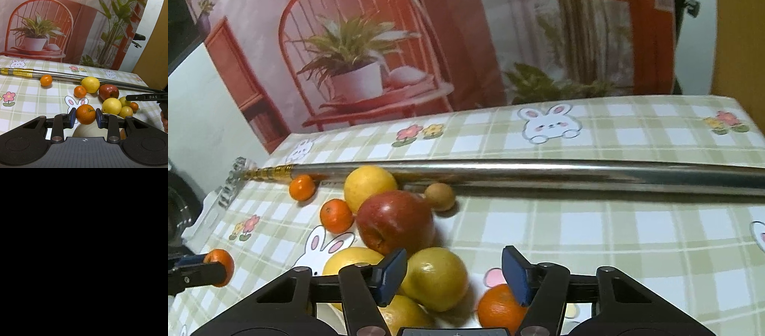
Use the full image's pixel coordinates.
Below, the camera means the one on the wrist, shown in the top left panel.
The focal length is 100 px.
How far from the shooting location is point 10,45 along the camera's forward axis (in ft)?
1.400

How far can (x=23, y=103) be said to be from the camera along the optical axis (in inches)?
8.46

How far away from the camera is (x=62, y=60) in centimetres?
63.1

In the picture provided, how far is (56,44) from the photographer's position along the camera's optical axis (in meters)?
0.545

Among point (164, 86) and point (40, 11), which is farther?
point (164, 86)

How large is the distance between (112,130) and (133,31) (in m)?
0.816

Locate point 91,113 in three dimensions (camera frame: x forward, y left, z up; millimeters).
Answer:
(142, -11, -44)

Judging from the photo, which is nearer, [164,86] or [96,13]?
[96,13]

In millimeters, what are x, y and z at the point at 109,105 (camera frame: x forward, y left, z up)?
(252, -68, -57)

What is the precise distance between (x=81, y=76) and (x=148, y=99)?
0.229 meters

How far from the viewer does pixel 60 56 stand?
0.610m

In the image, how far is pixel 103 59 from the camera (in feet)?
2.363

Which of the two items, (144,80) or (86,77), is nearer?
(86,77)

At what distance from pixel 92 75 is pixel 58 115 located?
0.345 m

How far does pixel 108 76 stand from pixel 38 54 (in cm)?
43.8

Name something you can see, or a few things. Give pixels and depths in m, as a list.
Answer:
- red apple (108, 92): 0.287 m
- cream bowl (89, 130): 0.210 m
- long metal pole (74, 77): 0.333 m
- wooden board (162, 45): 0.477 m

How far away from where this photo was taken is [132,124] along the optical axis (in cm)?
7.4

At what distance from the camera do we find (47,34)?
48.0cm
